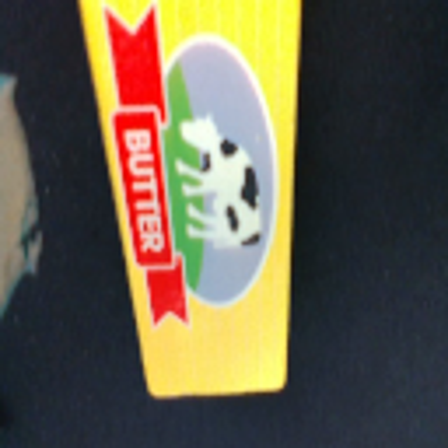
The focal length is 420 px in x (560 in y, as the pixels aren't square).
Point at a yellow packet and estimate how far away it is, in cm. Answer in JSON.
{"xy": [197, 99], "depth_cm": 6.6}
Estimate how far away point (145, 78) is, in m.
0.064
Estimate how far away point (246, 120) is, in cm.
6.7
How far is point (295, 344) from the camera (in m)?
0.106
